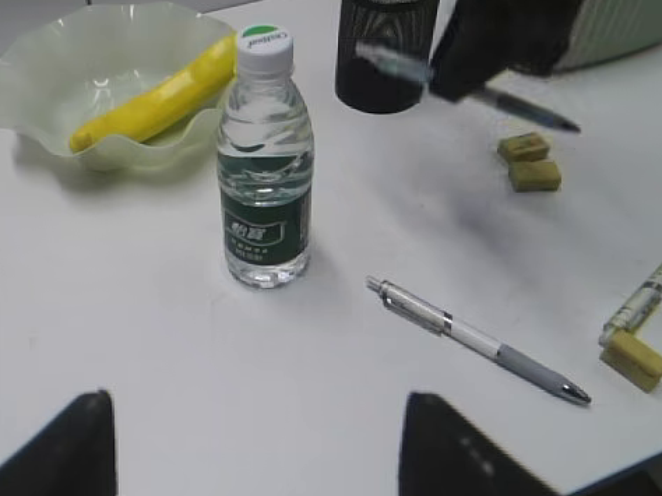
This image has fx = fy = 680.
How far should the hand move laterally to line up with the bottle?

That's 0.4 inches to the right.

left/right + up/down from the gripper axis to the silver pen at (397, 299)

To center the silver pen at (397, 299) on the tool axis, the gripper moves 3.8 inches to the right and 4.4 inches down.

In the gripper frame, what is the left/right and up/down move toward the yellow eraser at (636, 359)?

The gripper should go 8.6 inches to the right and 4.8 inches down.

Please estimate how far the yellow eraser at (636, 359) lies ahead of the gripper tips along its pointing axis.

Looks like 9.6 inches.

